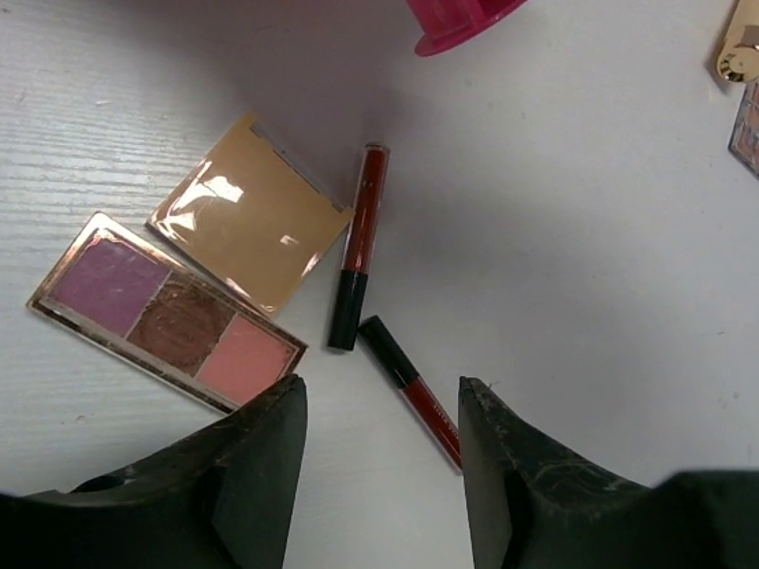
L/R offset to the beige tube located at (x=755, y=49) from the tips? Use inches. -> right 9.9 inches
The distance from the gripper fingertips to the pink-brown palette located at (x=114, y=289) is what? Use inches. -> approx. 5.3 inches
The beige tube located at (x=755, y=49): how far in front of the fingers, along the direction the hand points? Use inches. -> approx. 12.0 inches
